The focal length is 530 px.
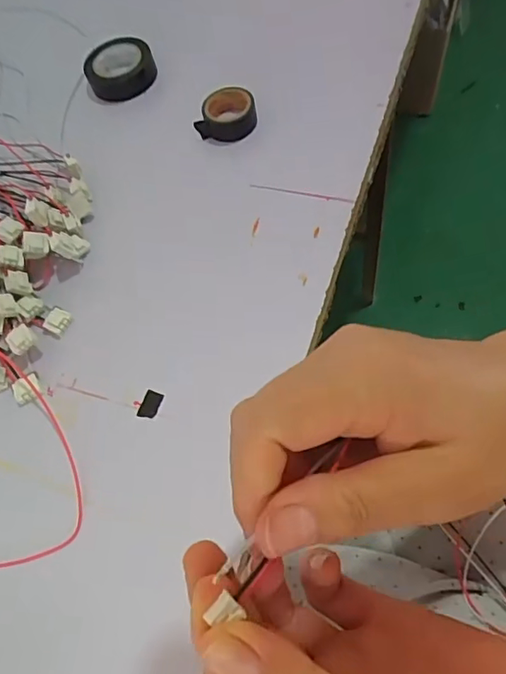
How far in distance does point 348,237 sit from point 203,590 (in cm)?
26.6

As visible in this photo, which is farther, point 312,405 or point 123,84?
point 123,84

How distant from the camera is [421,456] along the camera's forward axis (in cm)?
16.9

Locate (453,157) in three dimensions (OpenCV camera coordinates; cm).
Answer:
(59.0, -52.8, 155.3)

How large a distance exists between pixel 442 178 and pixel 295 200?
136.7cm

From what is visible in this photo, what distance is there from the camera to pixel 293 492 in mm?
161

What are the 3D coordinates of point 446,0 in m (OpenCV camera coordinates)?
(0.514, -0.892, 1.396)

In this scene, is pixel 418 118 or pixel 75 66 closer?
pixel 75 66

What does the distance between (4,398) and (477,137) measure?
1.59m

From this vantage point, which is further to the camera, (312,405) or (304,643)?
(304,643)

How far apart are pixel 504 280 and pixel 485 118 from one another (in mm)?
570

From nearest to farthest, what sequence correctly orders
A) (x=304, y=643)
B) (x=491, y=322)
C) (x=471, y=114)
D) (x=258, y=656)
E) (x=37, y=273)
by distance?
(x=258, y=656) < (x=304, y=643) < (x=37, y=273) < (x=491, y=322) < (x=471, y=114)

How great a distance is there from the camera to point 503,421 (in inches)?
6.86

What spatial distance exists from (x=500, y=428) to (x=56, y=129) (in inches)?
17.95

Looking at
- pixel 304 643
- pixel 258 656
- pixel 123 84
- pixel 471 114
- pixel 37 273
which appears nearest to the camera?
pixel 258 656

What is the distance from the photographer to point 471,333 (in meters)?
1.24

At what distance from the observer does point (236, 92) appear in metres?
0.42

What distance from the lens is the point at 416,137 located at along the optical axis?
1.48 m

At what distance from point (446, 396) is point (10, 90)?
1.662 ft

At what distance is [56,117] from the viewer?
0.48 m

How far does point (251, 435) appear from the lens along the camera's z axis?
0.16 m

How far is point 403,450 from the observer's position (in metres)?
0.17

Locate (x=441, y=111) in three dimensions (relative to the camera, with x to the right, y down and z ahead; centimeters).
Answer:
(54.0, -64.5, 151.0)
